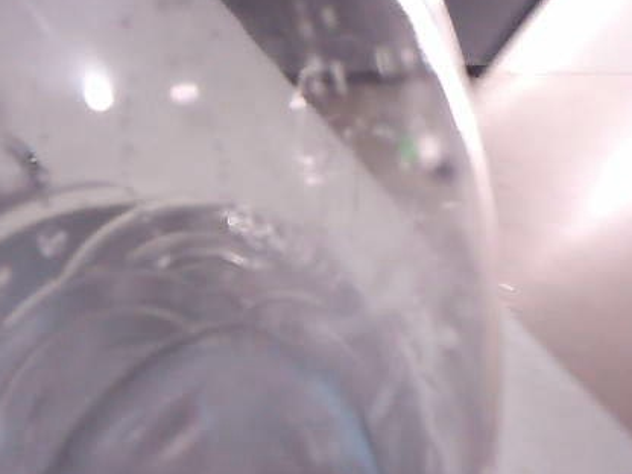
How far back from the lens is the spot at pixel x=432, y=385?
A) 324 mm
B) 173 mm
A)
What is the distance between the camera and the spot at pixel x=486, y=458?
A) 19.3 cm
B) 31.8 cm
B)
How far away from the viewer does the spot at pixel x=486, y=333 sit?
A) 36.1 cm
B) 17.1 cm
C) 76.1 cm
A)
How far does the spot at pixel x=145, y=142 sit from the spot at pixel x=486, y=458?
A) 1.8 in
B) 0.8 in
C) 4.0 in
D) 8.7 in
D)
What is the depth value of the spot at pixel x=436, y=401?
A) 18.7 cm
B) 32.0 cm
B)
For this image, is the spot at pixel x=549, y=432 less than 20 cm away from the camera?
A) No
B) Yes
A)
